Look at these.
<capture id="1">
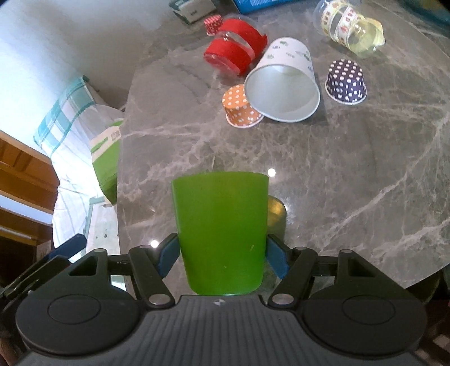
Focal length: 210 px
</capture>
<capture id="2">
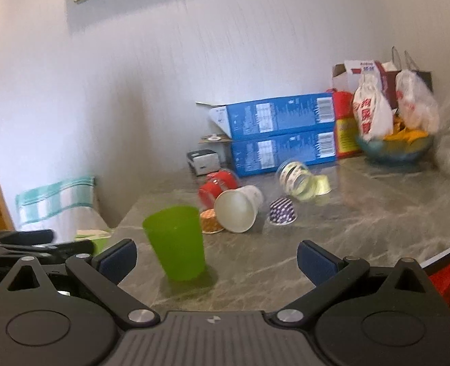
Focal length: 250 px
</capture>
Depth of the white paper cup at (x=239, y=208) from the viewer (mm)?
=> 399
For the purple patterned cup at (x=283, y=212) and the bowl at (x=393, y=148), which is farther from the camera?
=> bowl
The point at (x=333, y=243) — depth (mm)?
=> 319
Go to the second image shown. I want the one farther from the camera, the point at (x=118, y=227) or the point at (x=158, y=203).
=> point at (x=158, y=203)
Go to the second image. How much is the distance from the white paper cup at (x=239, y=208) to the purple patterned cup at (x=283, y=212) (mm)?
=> 73
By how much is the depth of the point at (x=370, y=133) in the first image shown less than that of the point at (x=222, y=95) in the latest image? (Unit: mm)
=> 739
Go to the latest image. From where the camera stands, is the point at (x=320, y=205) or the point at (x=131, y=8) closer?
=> point at (x=320, y=205)
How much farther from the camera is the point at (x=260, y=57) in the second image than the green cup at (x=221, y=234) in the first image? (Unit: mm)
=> 756
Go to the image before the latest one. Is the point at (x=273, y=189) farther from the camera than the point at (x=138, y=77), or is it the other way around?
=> point at (x=138, y=77)
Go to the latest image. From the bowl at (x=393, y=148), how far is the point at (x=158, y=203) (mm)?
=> 604
